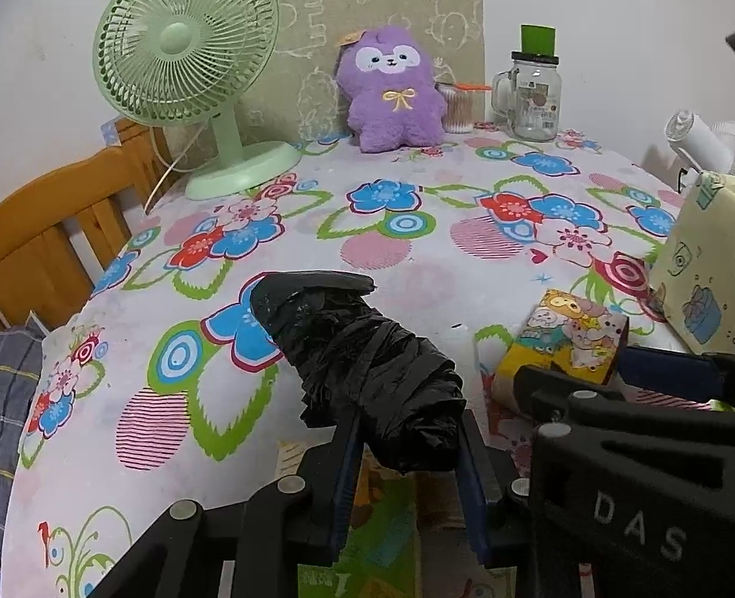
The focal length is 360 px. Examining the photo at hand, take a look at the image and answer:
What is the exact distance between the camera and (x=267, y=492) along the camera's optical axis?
7.3 centimetres

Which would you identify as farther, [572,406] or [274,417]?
[274,417]

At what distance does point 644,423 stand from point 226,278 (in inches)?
10.95

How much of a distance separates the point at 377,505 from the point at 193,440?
0.109m

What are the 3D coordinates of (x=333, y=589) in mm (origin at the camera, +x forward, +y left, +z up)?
(87, 13, -90)

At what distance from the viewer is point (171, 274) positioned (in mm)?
292

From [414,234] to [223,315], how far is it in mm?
156

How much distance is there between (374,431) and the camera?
102 millimetres

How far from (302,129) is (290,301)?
1.691 ft

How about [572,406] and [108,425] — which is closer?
[572,406]

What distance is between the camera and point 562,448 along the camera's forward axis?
5.7 cm

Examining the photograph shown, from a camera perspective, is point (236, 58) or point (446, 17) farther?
point (446, 17)

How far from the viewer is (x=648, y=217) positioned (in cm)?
27.8

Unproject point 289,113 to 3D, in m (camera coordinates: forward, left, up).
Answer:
(0.535, 0.135, 0.306)

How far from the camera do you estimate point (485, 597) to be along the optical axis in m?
0.093

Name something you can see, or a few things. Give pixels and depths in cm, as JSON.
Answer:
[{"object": "black roll", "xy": [359, 360], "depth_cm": 12.5}]

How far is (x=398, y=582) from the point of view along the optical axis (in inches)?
3.40

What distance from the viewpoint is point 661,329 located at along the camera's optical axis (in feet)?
0.567
